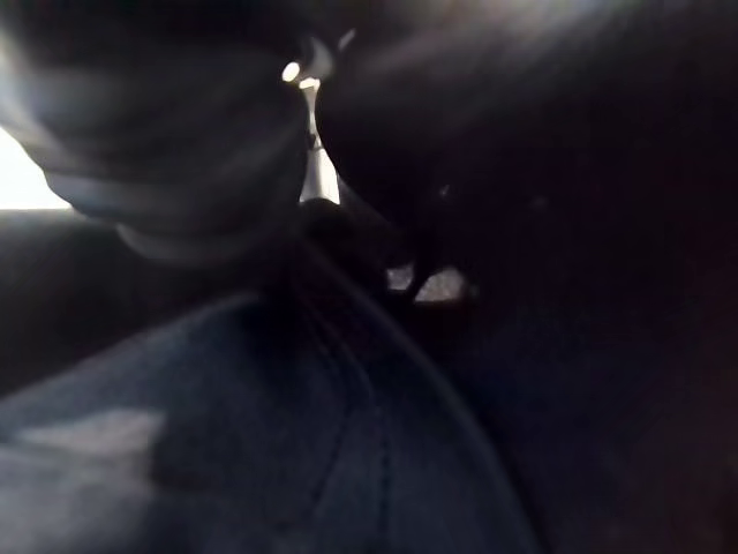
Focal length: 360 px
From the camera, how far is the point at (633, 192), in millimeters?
63 millimeters.
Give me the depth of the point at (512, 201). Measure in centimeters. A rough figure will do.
8 centimeters.
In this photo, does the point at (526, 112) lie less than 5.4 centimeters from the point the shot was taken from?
No.
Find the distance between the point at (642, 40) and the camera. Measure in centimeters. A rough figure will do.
6 centimeters.
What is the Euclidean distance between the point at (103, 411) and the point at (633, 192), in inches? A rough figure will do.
4 inches.
